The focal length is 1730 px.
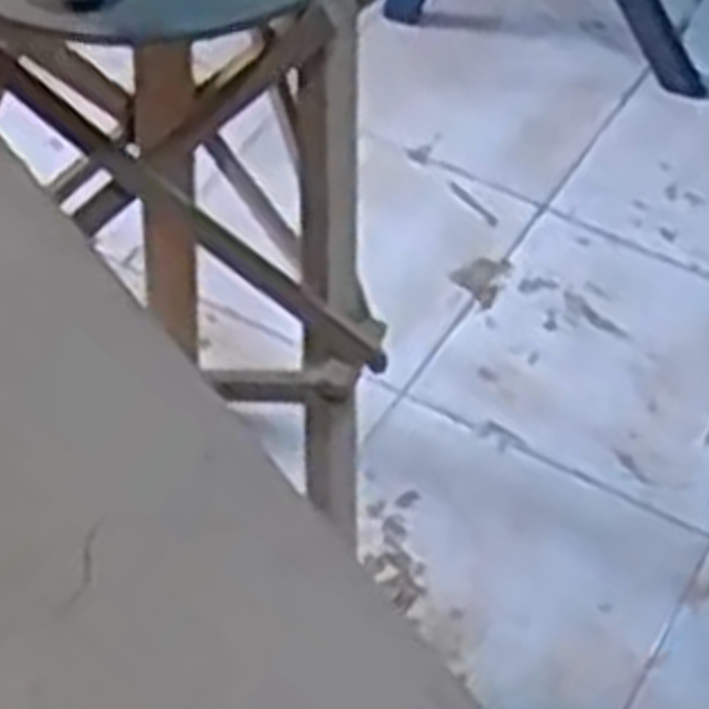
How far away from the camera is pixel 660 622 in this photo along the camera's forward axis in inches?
54.19

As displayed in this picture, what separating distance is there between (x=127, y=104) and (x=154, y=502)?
2.331 feet

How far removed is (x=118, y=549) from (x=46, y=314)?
0.104m

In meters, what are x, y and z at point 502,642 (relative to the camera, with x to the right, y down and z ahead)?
(0.115, 0.223, 1.366)

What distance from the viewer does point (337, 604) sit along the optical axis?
543 millimetres

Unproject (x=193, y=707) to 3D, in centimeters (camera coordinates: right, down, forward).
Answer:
(-4.7, 10.3, 51.9)

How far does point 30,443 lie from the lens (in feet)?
1.901

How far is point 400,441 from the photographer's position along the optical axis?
150.4cm

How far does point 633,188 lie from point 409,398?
0.399m

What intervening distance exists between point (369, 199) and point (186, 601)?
46.11 inches

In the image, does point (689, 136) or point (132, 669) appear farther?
point (689, 136)

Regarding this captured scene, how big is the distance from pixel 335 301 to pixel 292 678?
549mm

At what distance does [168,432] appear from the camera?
57.8 cm

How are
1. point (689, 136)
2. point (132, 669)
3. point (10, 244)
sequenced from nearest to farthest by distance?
1. point (132, 669)
2. point (10, 244)
3. point (689, 136)

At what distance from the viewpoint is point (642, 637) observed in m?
1.365

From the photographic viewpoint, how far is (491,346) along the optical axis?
1592 mm

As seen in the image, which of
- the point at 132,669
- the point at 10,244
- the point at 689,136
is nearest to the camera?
the point at 132,669

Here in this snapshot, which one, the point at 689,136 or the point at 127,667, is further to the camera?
the point at 689,136

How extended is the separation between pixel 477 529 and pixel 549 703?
157 mm

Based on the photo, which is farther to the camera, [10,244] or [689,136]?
[689,136]

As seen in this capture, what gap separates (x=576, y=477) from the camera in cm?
148.4

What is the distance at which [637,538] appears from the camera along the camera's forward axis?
56.68 inches

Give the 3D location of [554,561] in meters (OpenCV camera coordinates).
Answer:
(0.161, 0.165, 1.407)
